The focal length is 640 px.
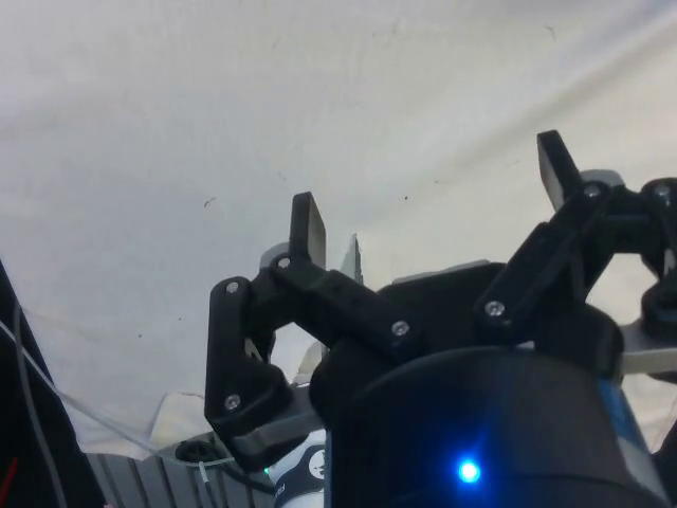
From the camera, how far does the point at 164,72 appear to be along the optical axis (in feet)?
1.844

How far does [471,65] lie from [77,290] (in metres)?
0.483

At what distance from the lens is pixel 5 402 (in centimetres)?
108.4

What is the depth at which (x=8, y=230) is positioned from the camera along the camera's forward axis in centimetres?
66.8

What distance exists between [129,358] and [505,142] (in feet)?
1.673

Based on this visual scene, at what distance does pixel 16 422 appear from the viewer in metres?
1.125

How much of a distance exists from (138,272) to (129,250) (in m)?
0.031

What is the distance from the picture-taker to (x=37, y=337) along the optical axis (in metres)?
0.770

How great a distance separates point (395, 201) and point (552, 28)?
0.690ft

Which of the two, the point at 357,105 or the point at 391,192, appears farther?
the point at 391,192

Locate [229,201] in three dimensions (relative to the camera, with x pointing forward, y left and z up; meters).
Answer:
(0.649, 0.113, 0.065)

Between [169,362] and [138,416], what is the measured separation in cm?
12.1

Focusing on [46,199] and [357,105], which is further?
[46,199]

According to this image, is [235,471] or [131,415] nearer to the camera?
[131,415]

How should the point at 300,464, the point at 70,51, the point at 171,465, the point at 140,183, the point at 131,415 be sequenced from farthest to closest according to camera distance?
the point at 171,465 → the point at 131,415 → the point at 300,464 → the point at 140,183 → the point at 70,51

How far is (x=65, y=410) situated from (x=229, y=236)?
15.11 inches

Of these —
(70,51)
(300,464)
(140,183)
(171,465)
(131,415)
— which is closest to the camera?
(70,51)

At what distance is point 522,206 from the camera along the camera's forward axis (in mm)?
654

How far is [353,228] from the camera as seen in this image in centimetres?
67.0

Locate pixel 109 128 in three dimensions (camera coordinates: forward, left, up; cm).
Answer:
(59.6, 21.3, 12.6)

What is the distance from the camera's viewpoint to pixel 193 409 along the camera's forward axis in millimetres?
854

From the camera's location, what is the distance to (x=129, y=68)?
1.836 ft

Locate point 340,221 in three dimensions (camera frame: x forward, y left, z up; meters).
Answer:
(0.665, 0.001, 0.046)
